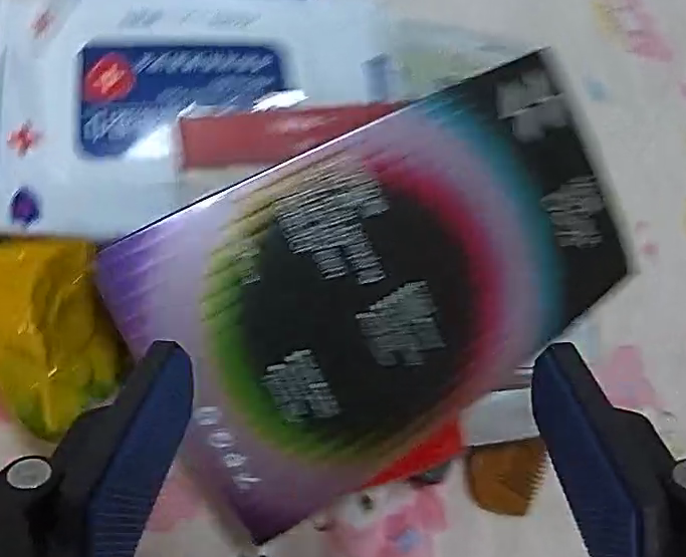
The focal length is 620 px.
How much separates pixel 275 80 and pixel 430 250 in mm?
78

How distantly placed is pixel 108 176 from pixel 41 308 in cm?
4.9

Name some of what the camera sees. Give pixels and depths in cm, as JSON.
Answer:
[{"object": "yellow foil packet", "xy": [31, 322], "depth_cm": 15.7}]

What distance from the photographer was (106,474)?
0.258 feet

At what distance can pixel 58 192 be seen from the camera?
17.9cm

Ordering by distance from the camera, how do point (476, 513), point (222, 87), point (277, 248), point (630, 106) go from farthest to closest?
point (630, 106) > point (476, 513) > point (222, 87) > point (277, 248)

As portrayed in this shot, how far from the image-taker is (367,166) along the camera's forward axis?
0.610ft

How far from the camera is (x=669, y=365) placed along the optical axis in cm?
32.5

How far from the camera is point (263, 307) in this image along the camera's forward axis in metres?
0.17

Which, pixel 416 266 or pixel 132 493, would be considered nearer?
pixel 132 493

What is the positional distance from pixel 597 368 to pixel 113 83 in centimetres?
25.8

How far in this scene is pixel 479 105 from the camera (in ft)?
0.66

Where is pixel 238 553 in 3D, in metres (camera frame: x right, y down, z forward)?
(-0.036, 0.095, 0.196)

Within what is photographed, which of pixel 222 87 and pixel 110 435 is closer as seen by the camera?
pixel 110 435

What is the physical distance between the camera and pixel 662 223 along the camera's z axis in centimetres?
35.9

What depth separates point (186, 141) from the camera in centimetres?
18.9

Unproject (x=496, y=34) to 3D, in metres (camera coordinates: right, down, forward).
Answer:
(0.088, -0.138, 0.325)

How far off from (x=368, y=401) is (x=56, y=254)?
0.335 feet
